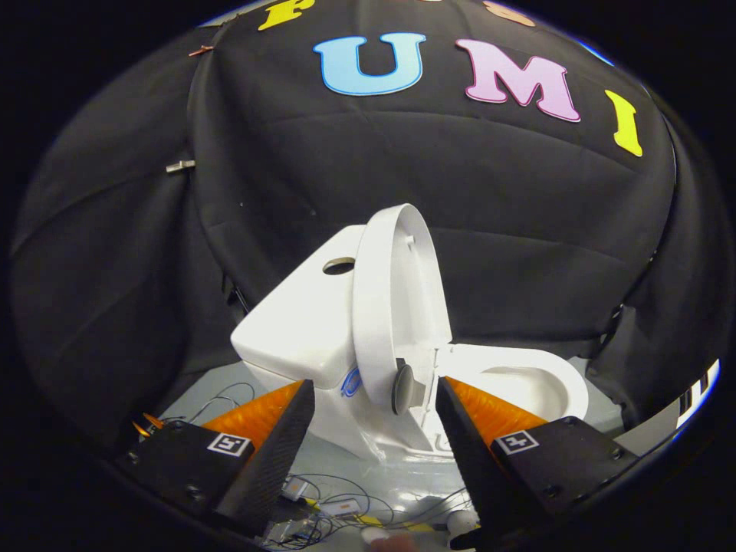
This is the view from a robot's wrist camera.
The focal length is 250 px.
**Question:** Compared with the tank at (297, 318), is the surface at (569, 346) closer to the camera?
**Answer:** no

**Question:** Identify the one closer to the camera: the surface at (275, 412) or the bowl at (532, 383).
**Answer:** surface at (275, 412)

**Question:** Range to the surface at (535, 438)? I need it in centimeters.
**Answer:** 5.9

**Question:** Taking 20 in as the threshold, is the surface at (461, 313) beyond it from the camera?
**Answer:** yes

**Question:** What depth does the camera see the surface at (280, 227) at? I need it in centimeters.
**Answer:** 84.0

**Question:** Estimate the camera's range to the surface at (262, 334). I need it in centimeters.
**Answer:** 23.5

